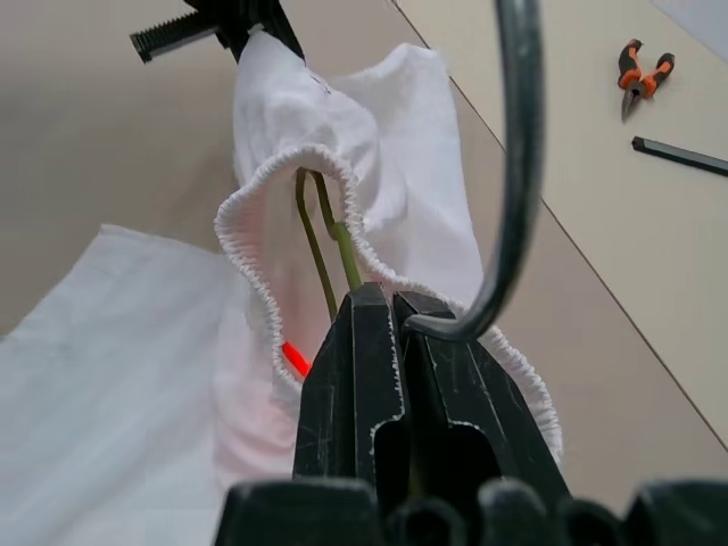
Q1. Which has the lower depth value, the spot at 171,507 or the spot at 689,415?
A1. spot at 171,507

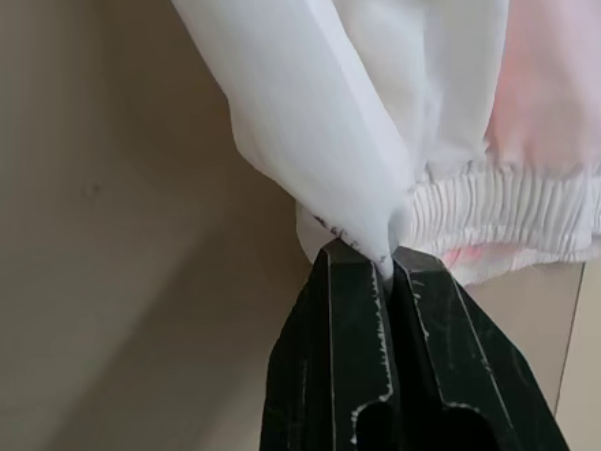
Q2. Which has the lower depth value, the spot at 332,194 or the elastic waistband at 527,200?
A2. spot at 332,194

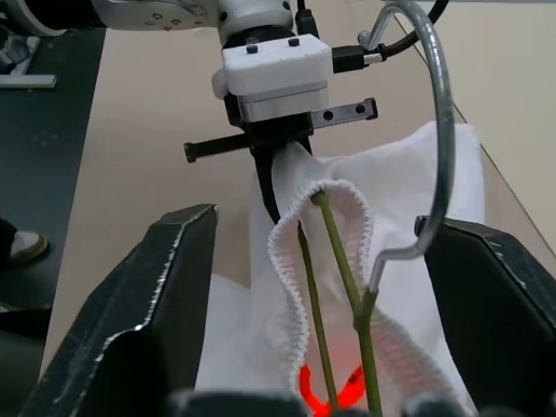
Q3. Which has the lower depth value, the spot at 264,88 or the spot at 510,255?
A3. spot at 510,255

